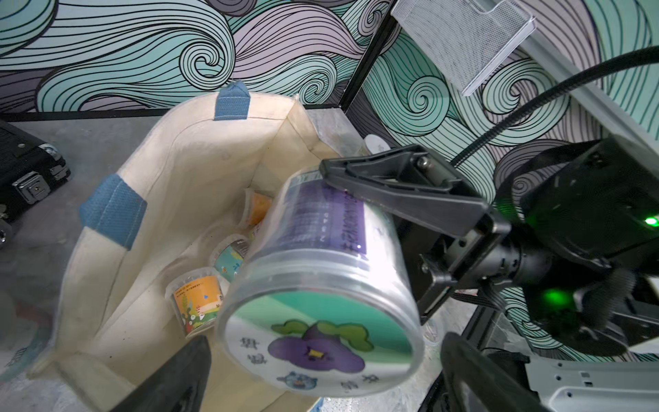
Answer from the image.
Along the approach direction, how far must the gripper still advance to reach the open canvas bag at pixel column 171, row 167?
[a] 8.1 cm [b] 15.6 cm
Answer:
b
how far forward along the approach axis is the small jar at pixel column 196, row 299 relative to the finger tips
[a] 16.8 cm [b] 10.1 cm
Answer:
a
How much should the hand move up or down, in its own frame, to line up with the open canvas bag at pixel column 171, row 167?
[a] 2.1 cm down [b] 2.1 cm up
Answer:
b
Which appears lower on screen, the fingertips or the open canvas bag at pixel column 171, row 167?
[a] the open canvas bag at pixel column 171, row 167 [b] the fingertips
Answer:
b
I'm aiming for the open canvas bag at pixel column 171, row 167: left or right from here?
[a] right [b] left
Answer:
b
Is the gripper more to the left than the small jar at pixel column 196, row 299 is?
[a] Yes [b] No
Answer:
b
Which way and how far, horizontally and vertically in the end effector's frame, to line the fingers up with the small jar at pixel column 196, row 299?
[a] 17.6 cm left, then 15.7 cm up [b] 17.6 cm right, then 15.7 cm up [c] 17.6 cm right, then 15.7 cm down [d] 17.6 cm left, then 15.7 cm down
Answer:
d
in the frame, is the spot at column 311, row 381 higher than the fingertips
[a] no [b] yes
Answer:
a
